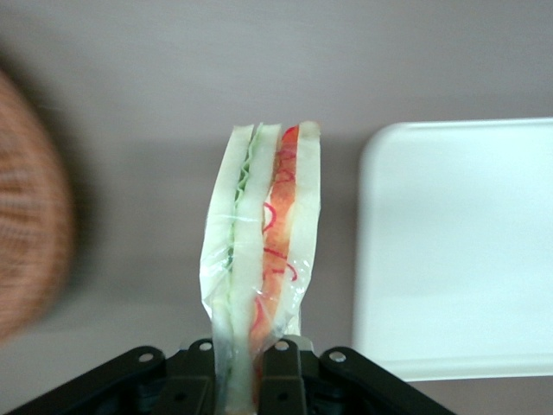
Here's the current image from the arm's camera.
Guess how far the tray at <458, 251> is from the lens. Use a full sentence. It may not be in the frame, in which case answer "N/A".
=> The distance from the camera to the tray at <458, 251> comes out to 314 millimetres.
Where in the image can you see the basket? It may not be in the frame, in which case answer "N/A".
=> <26, 225>
